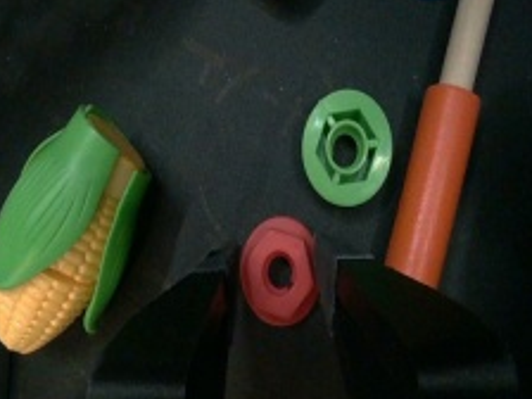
What's the distance to the green nut at (345, 136) from the camera position?
~5.7 inches

How about the green nut at (345, 136), does it exceed 3 inches across?
no

If I'm looking through this camera, how far away is the red nut at (276, 267)?
~5.8 inches

